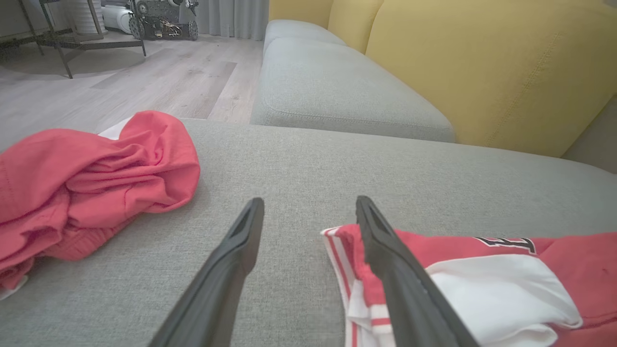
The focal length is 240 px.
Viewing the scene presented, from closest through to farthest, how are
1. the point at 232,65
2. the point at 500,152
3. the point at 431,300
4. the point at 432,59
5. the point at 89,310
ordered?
the point at 431,300 < the point at 89,310 < the point at 500,152 < the point at 432,59 < the point at 232,65

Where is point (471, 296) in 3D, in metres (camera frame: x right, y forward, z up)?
(0.117, 0.165, -0.081)

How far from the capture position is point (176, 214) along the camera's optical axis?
0.220 m

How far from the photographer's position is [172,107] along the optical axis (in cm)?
125.1

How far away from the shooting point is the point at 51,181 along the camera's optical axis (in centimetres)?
17.2

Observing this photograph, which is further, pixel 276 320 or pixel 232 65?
pixel 232 65

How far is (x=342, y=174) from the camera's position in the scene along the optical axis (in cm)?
30.0

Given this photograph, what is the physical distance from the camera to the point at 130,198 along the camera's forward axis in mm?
185

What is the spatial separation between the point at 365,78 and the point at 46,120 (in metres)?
1.379

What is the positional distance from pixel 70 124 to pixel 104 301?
4.210ft

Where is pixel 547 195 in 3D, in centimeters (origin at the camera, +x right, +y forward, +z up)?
(34.5, 32.5, -1.8)

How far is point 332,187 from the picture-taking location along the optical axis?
0.276 metres

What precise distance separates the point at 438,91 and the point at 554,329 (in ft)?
2.644

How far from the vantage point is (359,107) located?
605 millimetres

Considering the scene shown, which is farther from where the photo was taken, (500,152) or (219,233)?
(500,152)

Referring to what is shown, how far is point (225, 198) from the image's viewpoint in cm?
24.2

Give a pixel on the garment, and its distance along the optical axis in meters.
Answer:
[506,289], 0.168 meters

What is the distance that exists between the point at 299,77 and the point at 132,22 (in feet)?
9.310
